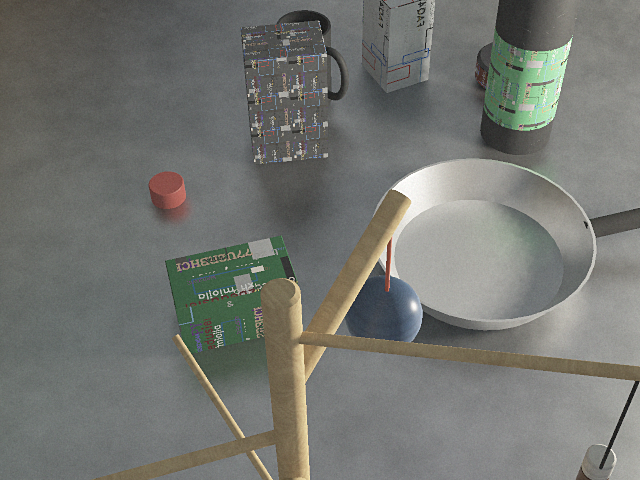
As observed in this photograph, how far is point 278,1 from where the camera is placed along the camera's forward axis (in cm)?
137.1

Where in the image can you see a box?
(286, 91)

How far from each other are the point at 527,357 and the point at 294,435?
13.6 cm

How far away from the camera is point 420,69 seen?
1.21 metres

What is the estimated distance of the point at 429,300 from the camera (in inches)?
38.18

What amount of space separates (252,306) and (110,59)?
0.54m

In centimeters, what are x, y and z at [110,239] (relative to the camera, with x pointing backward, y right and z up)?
(-104.3, -24.0, 0.1)

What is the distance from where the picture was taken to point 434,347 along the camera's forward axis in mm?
370

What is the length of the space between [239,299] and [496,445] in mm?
282

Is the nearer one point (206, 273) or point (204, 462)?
point (204, 462)

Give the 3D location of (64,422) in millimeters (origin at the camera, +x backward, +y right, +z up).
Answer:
(-880, -247, -176)

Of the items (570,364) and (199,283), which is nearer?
(570,364)

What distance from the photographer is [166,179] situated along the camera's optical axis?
1.07 meters

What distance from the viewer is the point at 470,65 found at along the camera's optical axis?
1.25 meters

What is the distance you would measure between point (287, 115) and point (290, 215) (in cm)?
11.9

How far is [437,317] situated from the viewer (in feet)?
3.11

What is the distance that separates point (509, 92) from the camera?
1.07m

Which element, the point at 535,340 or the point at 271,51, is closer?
the point at 535,340
